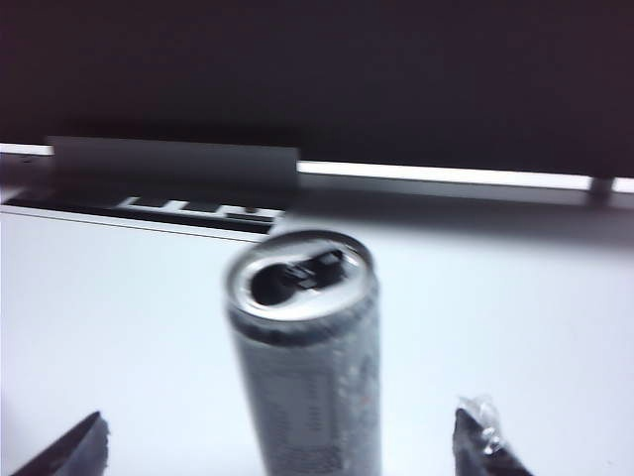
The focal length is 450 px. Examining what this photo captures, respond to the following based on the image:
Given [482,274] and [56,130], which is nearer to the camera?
[482,274]

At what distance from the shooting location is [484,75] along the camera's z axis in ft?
1.373

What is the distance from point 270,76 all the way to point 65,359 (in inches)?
13.10

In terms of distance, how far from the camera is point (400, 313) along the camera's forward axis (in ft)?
1.136

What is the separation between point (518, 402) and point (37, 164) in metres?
0.704

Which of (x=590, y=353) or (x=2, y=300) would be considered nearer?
(x=590, y=353)

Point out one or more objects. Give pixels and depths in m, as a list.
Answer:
- can (306, 356): 0.132 m

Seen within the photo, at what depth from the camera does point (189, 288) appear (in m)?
0.397

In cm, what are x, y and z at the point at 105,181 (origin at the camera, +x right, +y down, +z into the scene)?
(-28.7, -7.2, 59.8)

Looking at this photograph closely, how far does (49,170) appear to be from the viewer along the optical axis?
0.649m

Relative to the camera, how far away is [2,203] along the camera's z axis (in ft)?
1.864

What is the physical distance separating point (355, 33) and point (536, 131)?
19.7 cm

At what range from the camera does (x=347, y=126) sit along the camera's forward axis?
1.617ft

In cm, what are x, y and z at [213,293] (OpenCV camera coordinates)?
(-9.4, 4.8, 38.7)

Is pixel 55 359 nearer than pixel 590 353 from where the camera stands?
No

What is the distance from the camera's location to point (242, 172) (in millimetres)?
530

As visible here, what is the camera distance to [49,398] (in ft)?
1.004

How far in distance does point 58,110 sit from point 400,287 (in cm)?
53.0
